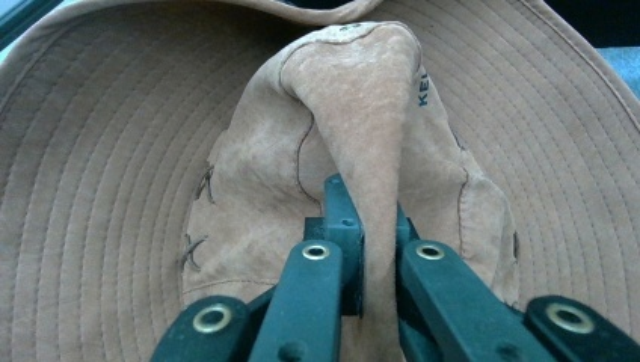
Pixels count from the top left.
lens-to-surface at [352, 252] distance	83 millimetres
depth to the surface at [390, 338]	80 millimetres
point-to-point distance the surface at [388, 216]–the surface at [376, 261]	12 millimetres
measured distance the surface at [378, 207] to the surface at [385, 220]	4 millimetres
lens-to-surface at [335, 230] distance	83 millimetres
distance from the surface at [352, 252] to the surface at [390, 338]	22 millimetres
